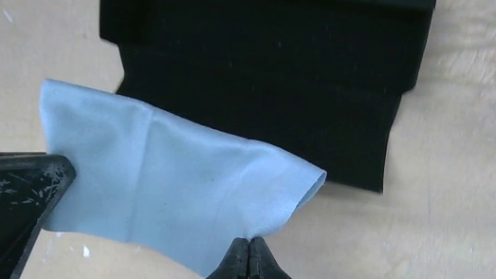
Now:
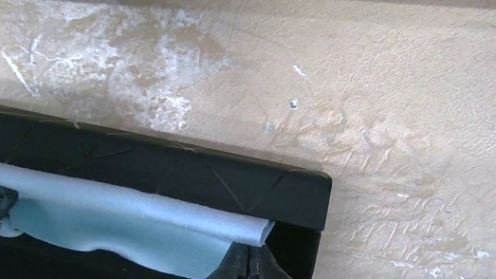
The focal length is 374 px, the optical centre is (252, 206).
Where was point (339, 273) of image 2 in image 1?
[426, 98]
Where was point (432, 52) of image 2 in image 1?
out of view
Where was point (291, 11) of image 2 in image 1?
out of view
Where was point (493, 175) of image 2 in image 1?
out of view
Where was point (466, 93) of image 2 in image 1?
out of view
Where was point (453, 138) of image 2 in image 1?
out of view
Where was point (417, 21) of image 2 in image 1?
out of view
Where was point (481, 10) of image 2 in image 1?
out of view
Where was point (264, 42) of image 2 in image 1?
out of view
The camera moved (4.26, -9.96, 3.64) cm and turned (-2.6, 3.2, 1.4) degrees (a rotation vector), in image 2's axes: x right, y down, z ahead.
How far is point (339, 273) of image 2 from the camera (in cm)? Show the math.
In image 1: (426, 98)
Lens distortion: small
Corrected for the turn = (426, 98) rotated by (2.6, -3.2, -1.4) degrees = (401, 78)
Disparity in y = 78 - 273 = -195 px
Pixels from centre = 78 - 206 = -128 px
Depth = (focal length × move down - pixels from centre × move ahead) / disparity = (374 × (-9.96) - (-128) × 3.64) / (-195) = (-3725.04 - (-465.92)) / (-195) = -3259.12 / (-195) = 16.7 cm
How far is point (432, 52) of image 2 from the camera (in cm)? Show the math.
In image 1: out of view, so can't triangulate
Depth by eye ≈ 14.3 cm
